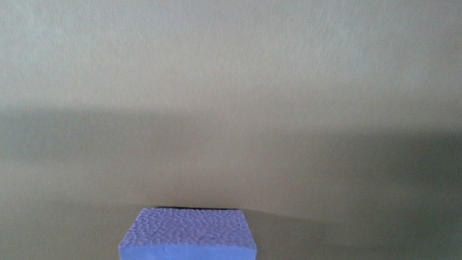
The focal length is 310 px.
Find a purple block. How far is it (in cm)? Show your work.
Position in the image: (177, 245)
Edge pixels: (121, 243), (255, 247)
Apparent size = √((255 - 121)² + (247 - 243)²) = 134 px
Real size ≈ 5.6 cm
Distance = focal length · real size / apparent size = 310 · 5.6 / 134 = 13.0 cm
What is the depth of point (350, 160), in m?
0.176
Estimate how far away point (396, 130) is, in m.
0.170
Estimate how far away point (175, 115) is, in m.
0.175
